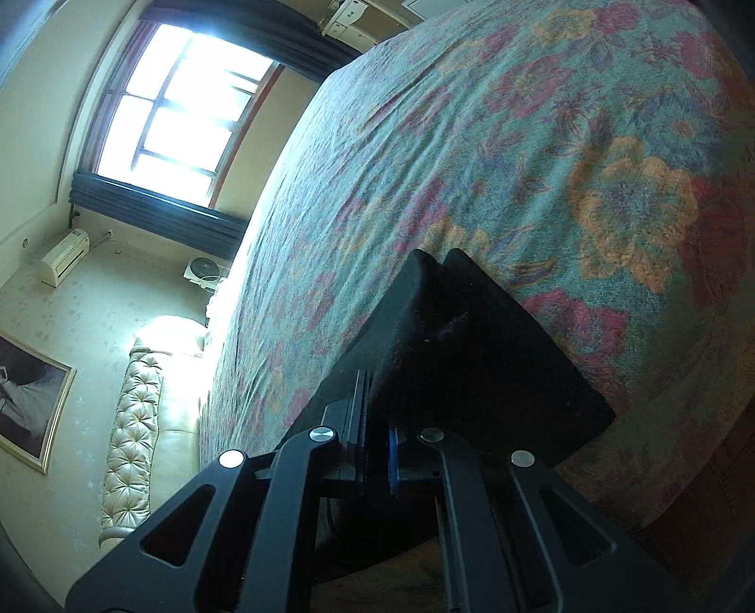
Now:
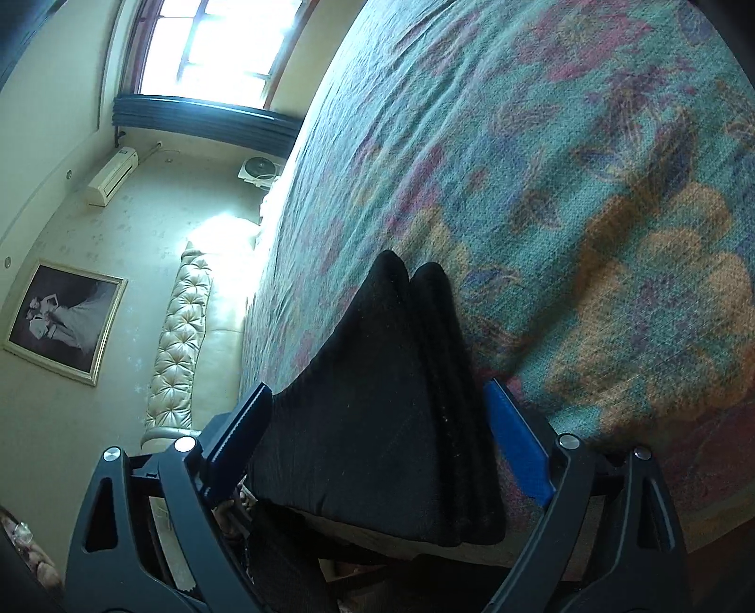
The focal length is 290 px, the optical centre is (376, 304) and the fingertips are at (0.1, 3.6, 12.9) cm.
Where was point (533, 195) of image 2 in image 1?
[526, 180]
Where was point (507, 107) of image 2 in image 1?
[490, 140]
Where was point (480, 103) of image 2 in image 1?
[466, 143]
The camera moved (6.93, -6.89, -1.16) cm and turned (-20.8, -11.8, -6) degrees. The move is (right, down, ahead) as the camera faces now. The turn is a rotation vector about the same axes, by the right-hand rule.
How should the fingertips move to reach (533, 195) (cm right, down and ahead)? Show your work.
Same point in image 1: (526, 180)
Lens distortion: too large to triangulate
Depth by eye ~ 11.6 cm
Right of the camera ~ 7.4 cm
Down from the camera ~ -5.2 cm
Offset = (right, down, depth) - fingertips = (7.4, -5.2, 11.6) - (0.1, 3.6, 12.9) = (7.3, -8.8, -1.3) cm
Between the fingers? no
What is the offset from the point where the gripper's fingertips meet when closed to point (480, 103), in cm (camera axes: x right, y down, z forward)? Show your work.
Same point in image 1: (466, 143)
Lens distortion: significant, but it mostly cancels in the depth
With the camera's turn undone = (466, 143) rotated by (20.8, 11.8, 6) degrees = (622, -56)
Parallax in y = -56 - 103 = -159 px
Pixels from centre = -56 - 304 = -360 px
Depth = (focal length * move down - pixels from centre * move ahead) / parallax = (290 * (-6.89) - (-360) * (-1.16)) / (-159) = (-1998.1 - 417.6) / (-159) = -2415.7 / (-159) = 15.2 cm
Right of the camera ~ 7.0 cm
Down from the camera ~ -13.6 cm
Offset = (right, down, depth) - fingertips = (7.0, -13.6, 15.2) - (0.1, 3.6, 12.9) = (6.9, -17.2, 2.3) cm
Between the fingers? no
